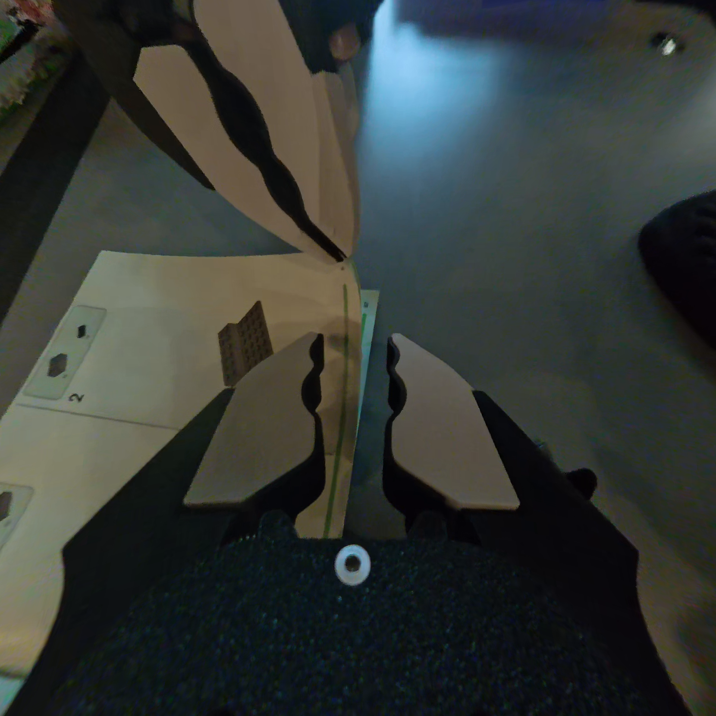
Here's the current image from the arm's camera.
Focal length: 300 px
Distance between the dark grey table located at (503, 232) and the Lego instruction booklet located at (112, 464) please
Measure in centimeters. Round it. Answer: Approx. 27 cm.
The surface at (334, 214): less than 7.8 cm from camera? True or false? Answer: False.
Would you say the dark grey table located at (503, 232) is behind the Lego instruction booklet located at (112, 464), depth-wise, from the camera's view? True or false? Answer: True.
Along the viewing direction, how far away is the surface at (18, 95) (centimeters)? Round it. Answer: Approx. 23 cm.
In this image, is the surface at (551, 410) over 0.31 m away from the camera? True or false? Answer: False.
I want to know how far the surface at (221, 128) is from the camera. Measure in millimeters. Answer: Approx. 105 mm.
